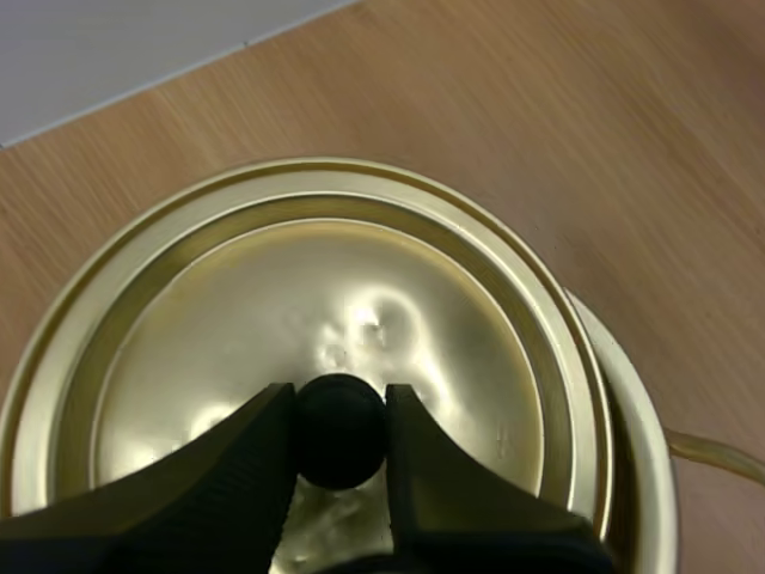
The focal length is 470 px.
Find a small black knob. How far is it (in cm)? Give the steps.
Pixel: (341, 411)
Edge pixels: (340, 373), (340, 488)
Size in pixels = 488 − 373 = 115 px
Physical size ≈ 2.8 cm
Distance = focal length × physical size / size in pixels = 470 × 2.8 / 115 = 11.4 cm
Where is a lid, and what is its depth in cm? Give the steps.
Pixel: (301, 269)
Edge pixels: (38, 332), (590, 351)
Size in pixels = √((590 − 38)² + (351 − 332)²) = 552 px
Physical size ≈ 15.4 cm
Distance = focal length × physical size / size in pixels = 470 × 15.4 / 552 = 13.1 cm
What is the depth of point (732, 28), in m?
0.311
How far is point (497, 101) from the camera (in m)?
0.275
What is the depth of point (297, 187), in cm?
13.9
